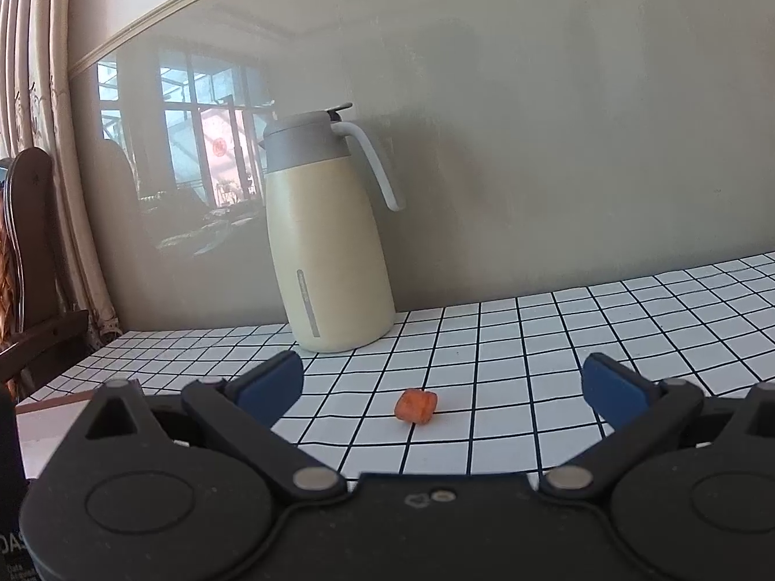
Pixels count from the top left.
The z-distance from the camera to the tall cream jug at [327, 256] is 45.2 centimeters.
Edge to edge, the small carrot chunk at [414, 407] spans 2.9 centimeters.
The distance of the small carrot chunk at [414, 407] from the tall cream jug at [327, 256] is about 20.6 centimeters.
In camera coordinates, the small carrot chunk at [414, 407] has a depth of 31.4 centimeters.
